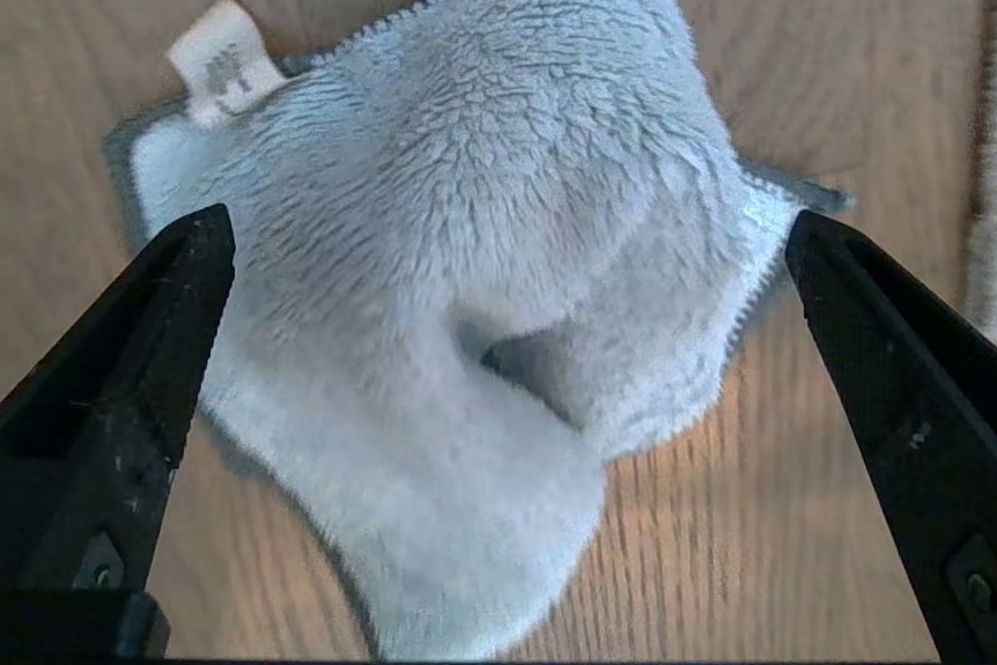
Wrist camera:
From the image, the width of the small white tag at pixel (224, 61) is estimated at 1.9 centimetres.
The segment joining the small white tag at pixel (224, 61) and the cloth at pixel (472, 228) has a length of 6.5 centimetres.
